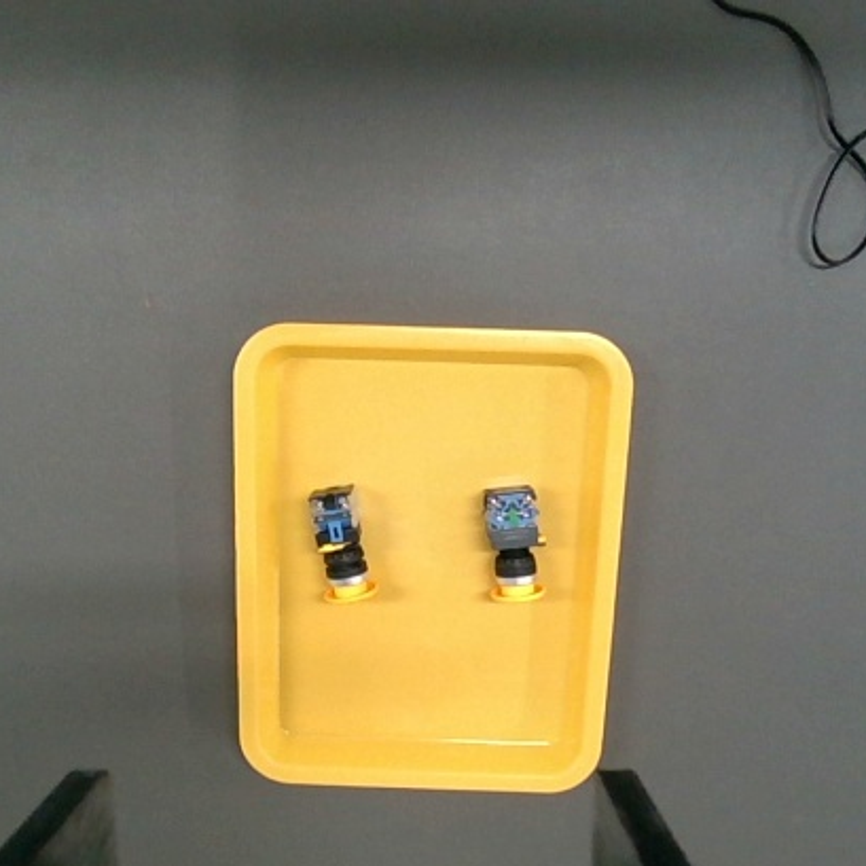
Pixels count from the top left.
depth to the yellow tray	61.6 centimeters
the yellow tray physical width	26.3 centimeters
